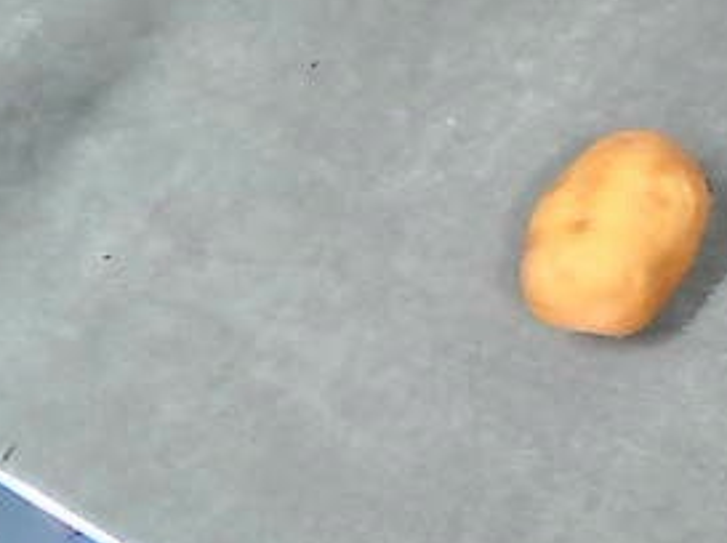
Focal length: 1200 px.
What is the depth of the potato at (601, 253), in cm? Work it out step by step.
True span ≈ 8.4 cm
Endpoints: (552, 324), (677, 145)
Span in pixels = √((677 − 552)² + (324 − 145)²) = 218 px
Depth = focal length × true span ÷ span in pixels = 1200 × 8.4 ÷ 218 = 46.2 cm
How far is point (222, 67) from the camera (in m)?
0.625
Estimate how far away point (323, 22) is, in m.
0.619
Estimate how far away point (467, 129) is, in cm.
55.9
